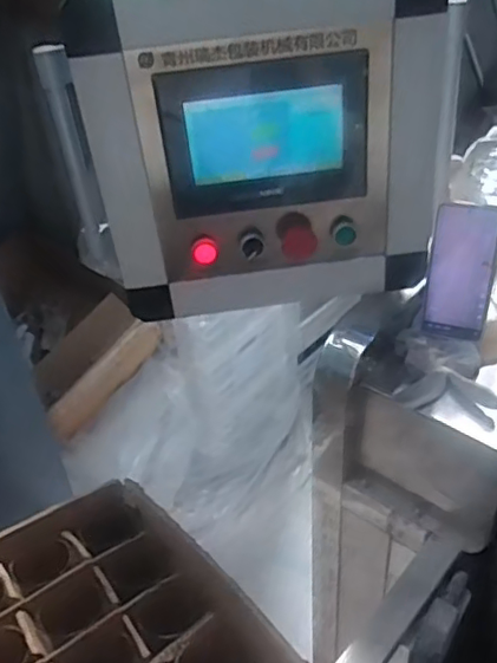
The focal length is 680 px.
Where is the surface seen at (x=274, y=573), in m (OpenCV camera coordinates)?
(0.071, 0.661, 1.835)

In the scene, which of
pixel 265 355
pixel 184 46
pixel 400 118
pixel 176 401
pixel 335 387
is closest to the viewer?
pixel 184 46

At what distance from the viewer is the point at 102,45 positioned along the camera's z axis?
2.076ft

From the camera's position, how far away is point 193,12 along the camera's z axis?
64.6 cm

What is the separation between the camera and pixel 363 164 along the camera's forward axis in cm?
72.3

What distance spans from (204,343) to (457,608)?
4.031ft

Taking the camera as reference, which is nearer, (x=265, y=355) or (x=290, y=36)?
(x=290, y=36)

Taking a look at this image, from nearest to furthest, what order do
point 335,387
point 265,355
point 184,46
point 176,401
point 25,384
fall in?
point 184,46 → point 335,387 → point 25,384 → point 176,401 → point 265,355

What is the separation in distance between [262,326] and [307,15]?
4.685 ft

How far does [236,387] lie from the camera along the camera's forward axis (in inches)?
81.22

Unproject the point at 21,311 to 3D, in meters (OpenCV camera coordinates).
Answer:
(-0.659, -0.058, 1.995)

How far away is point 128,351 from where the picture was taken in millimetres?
1715

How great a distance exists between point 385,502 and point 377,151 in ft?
1.39

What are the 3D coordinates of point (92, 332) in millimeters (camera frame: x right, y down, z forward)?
(-406, 4, 1781)

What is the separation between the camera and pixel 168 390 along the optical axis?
179.5 centimetres

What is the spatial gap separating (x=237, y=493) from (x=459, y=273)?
57.07 inches

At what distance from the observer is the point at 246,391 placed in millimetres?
2110

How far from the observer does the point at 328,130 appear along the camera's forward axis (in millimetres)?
699

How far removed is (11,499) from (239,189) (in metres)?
0.88

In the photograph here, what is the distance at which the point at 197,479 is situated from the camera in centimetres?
213.3

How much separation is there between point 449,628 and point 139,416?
3.803 feet

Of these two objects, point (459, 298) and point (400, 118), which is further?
point (459, 298)

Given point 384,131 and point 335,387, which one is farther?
point 335,387
